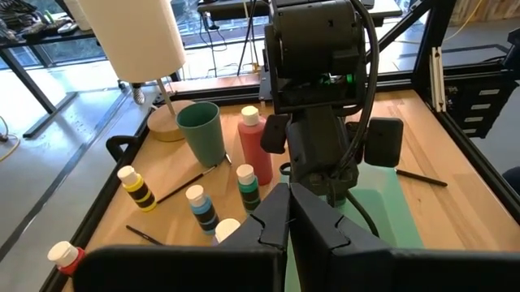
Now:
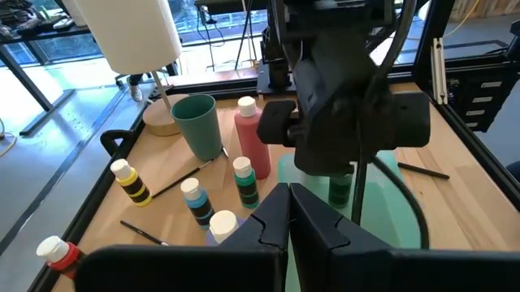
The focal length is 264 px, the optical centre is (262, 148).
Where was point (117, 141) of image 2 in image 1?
[122, 147]
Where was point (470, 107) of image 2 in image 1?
[469, 114]
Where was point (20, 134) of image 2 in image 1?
[24, 136]
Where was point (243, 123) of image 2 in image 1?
[246, 132]
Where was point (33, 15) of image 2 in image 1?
[38, 19]
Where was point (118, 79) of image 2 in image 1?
[120, 82]
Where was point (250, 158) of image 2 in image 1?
[253, 166]
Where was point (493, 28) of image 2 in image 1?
[493, 32]
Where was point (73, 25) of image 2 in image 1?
[77, 29]
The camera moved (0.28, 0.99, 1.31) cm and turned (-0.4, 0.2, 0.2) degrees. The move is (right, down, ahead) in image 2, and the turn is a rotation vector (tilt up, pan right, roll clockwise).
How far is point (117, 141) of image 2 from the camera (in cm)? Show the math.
Same point in image 1: (122, 147)
Lens distortion: small
Corrected for the turn = (122, 147) rotated by (0.4, -0.2, -0.2) degrees = (121, 146)
Shift in y = 146 - 141 = 5 px, too small to triangulate
Depth by eye ≈ 64.4 cm
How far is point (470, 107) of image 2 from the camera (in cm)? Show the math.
Same point in image 1: (469, 114)
Lens distortion: small
Corrected for the turn = (469, 114) rotated by (0.4, -0.2, -0.2) degrees = (468, 112)
Shift in y = 112 - 107 = 5 px, too small to triangulate
Depth by eye ≈ 71.0 cm
